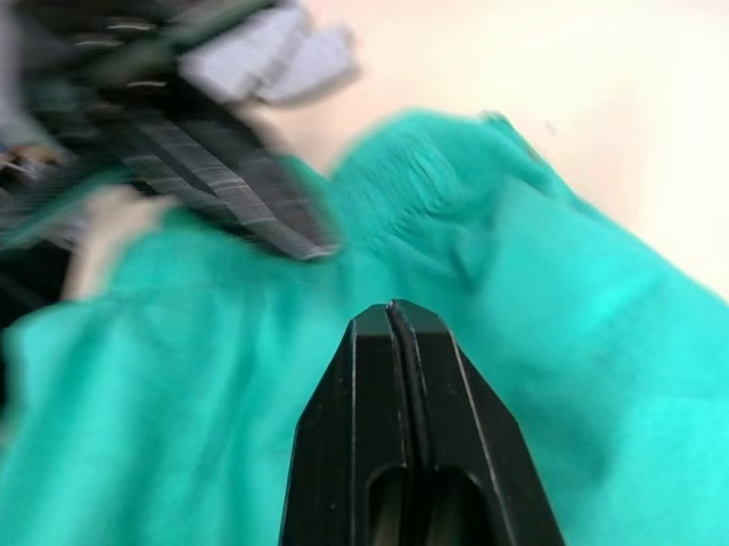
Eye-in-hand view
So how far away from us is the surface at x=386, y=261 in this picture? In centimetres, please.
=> 14.2
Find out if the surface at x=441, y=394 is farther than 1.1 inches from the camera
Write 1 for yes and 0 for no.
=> 1
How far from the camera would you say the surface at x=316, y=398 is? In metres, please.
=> 0.068
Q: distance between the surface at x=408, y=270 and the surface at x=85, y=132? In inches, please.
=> 3.9
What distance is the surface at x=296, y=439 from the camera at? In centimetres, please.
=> 6.3
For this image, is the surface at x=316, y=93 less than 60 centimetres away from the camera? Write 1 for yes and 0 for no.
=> 1
